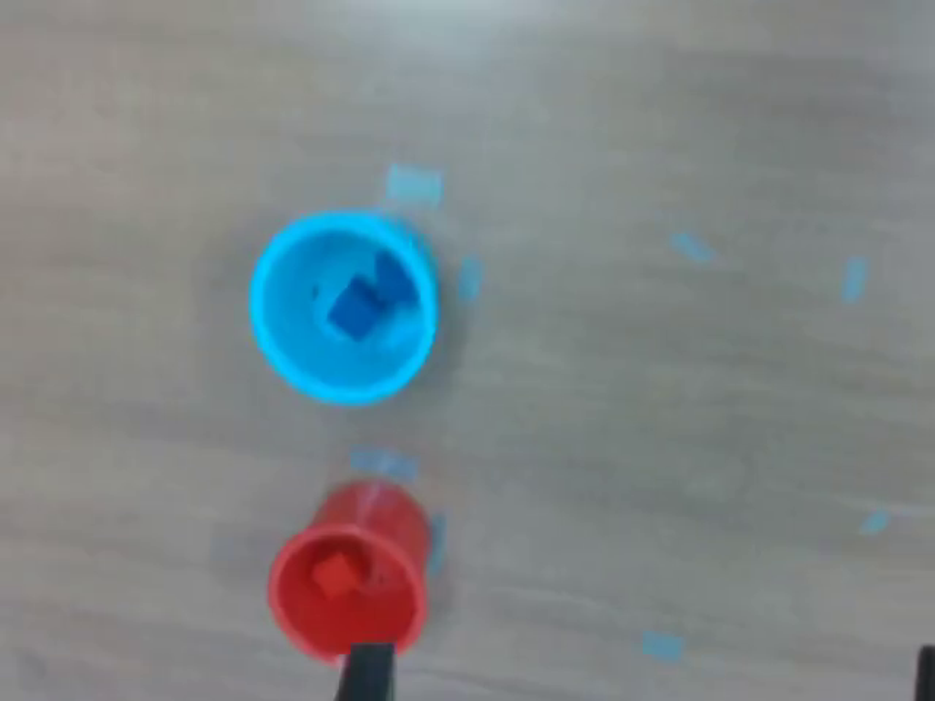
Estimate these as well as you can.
If a robot planned a grasp for the blue bin at <342, 288> assuming it was the size of the small solid dark-blue cube at <355, 313>, would it overestimate or underestimate the object's width? Answer: underestimate
Lit by the same flash from equal distance, which of the blue bin at <342, 288> or the small solid dark-blue cube at <355, 313> would block more of the light? Answer: the blue bin
